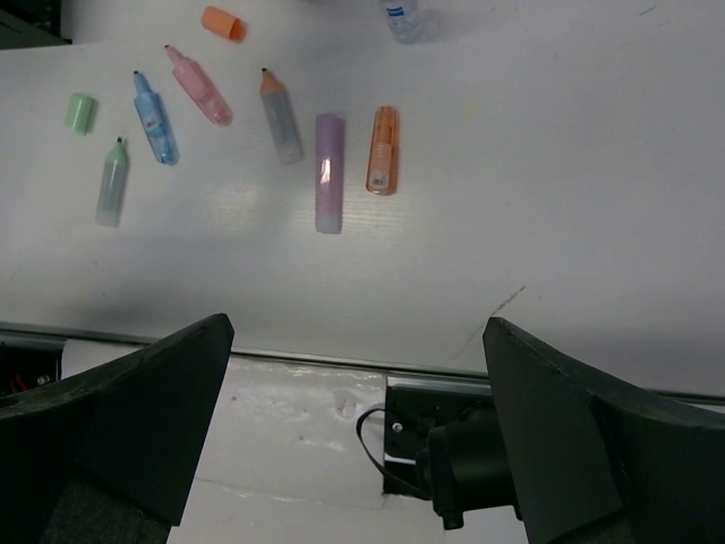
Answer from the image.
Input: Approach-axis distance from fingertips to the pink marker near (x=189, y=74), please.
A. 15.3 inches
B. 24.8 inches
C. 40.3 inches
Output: A.
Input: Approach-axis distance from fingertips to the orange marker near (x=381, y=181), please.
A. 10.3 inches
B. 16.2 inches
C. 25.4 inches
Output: A.
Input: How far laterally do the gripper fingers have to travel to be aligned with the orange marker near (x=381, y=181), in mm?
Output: 13 millimetres to the right
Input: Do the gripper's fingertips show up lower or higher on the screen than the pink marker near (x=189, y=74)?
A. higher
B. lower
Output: B.
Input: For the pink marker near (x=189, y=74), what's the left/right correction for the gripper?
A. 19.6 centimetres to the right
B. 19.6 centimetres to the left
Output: B.
